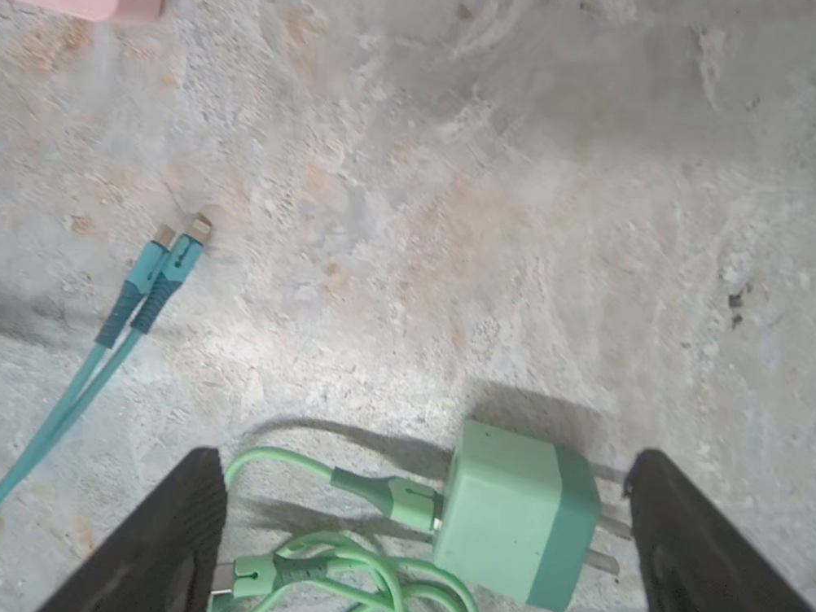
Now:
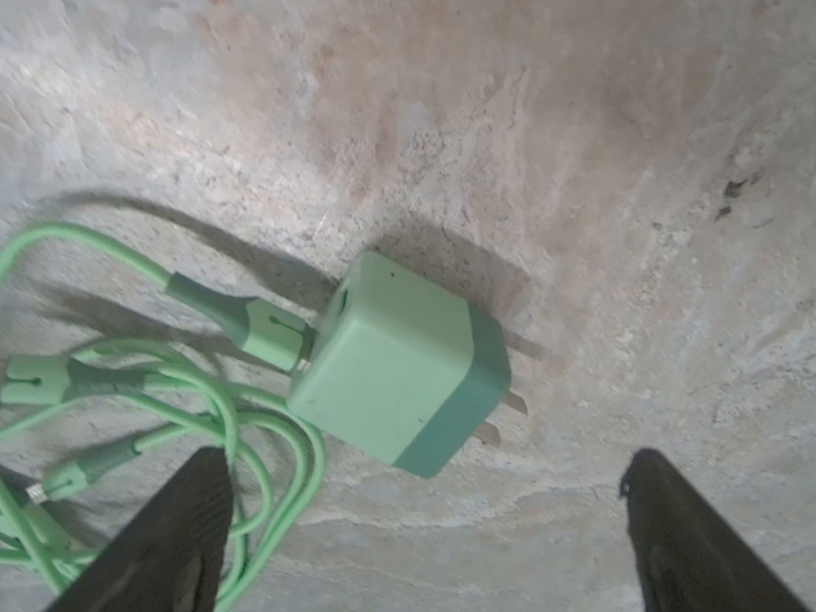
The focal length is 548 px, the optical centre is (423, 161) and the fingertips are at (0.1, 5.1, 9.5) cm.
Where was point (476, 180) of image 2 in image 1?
[530, 345]
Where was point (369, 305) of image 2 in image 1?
[473, 462]
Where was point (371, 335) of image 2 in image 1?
[480, 485]
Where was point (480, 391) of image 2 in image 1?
[578, 519]
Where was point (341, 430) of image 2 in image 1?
[478, 575]
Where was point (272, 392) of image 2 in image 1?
[422, 559]
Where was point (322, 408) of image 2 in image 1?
[458, 557]
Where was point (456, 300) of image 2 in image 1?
[544, 445]
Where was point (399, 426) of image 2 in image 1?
[521, 563]
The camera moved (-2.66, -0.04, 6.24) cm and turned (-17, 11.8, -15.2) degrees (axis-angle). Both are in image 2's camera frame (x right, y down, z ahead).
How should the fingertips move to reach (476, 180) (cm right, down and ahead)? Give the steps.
Same point in image 1: (530, 345)
Lens distortion: small
With the camera's turn undone = (530, 345) rotated by (17, -11.8, 15.2) degrees = (386, 182)
Shift in x = 386 - 476 = -90 px
Pixels from centre = 386 - 423 = -37 px
Depth = (focal length × move right - pixels from centre × move ahead) / shift = (548 × (-2.66) - (-37) × 6.24) / (-90) = (-1457.68 - (-230.88)) / (-90) = -1226.8 / (-90) = 13.6 cm
Right of the camera = (x - centre x) × depth / focal length = (476 - 423) × 13.6 / 548 = 1.3 cm
Down from the camera = (y - centre y) × depth / focal length = (180 - 161) × 13.6 / 548 = 0.5 cm
From the fingertips = (right, down, depth) - fingertips = (1.3, 0.5, 13.6) - (0.1, 5.1, 9.5) = (1.2, -4.6, 4.1) cm
Between the fingers? no
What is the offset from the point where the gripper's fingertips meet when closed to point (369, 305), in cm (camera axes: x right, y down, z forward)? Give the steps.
Same point in image 1: (473, 462)
Lens distortion: small, but non-square pixels can throw off triangulation
Estimated depth ≈ 13.0 cm
Right of the camera ≈ -1.3 cm
Down from the camera ≈ 3.2 cm
From the fingertips = (right, down, depth) - fingertips = (-1.3, 3.2, 13.0) - (0.1, 5.1, 9.5) = (-1.4, -1.9, 3.5) cm
Between the fingers? no
